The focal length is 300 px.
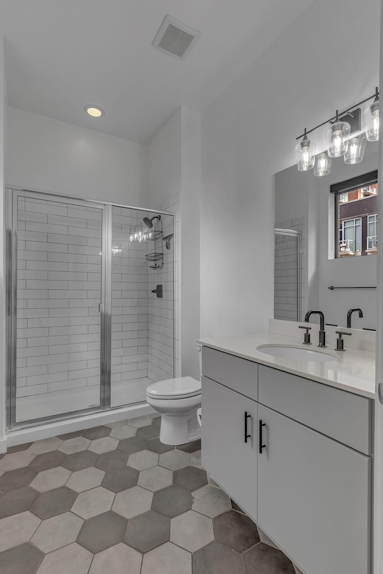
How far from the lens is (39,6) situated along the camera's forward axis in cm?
191

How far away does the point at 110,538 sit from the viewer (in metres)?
1.39

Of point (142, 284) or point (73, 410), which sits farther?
point (142, 284)

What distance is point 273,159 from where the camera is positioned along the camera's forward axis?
2.08m

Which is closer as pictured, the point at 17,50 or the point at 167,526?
the point at 167,526

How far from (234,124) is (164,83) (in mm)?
709

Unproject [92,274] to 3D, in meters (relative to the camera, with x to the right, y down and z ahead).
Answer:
(-0.92, -0.12, 2.82)

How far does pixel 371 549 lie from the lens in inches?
34.7

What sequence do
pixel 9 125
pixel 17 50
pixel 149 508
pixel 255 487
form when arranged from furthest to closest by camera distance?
pixel 9 125, pixel 17 50, pixel 149 508, pixel 255 487

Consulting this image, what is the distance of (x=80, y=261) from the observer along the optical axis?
2868 millimetres

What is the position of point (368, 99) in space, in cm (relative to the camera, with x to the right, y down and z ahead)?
(86, -91, 147)

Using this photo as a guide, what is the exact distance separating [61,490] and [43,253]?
196 cm

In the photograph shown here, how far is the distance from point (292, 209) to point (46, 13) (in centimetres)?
202

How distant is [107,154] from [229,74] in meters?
1.61

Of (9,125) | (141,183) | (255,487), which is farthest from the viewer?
(141,183)

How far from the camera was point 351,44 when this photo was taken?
62.0 inches

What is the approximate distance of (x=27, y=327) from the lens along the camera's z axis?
8.97 feet

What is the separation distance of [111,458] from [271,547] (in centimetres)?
114

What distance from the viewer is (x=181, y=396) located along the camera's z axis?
2.14 m

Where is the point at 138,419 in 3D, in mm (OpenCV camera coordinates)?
(-470, 1172, 2684)

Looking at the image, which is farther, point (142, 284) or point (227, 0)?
point (142, 284)

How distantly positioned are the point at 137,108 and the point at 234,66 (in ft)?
3.43

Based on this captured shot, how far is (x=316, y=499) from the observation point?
1.04m
